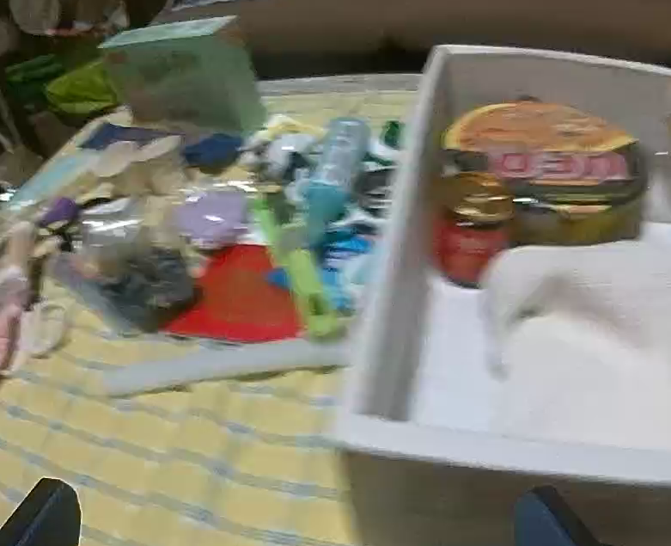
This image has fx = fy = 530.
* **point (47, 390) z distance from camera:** 332 millimetres
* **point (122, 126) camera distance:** 635 millimetres
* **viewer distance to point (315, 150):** 476 millimetres
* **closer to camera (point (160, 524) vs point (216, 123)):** point (160, 524)
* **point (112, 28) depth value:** 1267 millimetres
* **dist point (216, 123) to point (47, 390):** 348 millimetres
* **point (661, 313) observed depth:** 255 millimetres
